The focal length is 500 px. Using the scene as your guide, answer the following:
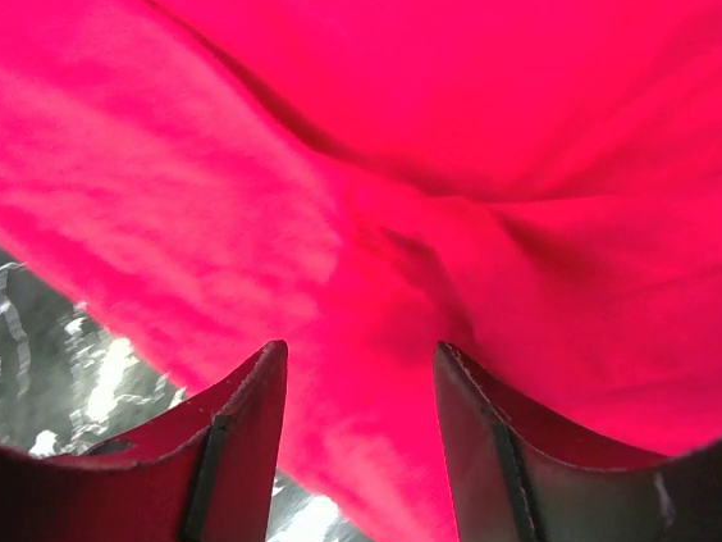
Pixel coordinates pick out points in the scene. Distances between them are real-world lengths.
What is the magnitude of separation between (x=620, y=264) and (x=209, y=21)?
150 millimetres

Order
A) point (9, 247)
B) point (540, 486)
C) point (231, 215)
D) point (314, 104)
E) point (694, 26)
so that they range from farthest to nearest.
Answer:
point (9, 247), point (231, 215), point (314, 104), point (694, 26), point (540, 486)

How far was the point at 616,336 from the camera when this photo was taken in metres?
0.14

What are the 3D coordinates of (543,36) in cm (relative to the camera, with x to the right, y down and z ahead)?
(4.8, -6.1, 13.2)

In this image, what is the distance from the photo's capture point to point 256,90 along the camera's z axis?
6.67 inches

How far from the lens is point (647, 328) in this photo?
0.459 feet

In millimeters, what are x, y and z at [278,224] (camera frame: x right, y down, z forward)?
(-29, -16, 178)

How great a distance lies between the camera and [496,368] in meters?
0.16

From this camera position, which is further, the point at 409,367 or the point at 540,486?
the point at 409,367

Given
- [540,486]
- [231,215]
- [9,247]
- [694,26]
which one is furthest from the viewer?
[9,247]

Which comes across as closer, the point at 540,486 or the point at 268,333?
the point at 540,486

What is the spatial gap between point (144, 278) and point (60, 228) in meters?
0.05

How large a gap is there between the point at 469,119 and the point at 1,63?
0.658 ft

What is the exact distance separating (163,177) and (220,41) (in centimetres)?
5.5

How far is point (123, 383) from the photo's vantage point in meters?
0.24

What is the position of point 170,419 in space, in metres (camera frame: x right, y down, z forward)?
(-0.034, 0.027, 0.089)

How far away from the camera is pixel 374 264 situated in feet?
0.55

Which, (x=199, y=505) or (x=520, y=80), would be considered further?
(x=520, y=80)

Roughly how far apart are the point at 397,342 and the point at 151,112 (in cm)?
12.4

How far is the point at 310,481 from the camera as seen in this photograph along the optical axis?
0.633 feet

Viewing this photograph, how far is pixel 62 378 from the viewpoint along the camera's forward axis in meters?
0.26

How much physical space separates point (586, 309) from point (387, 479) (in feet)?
0.31

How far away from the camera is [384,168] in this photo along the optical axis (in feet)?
0.52
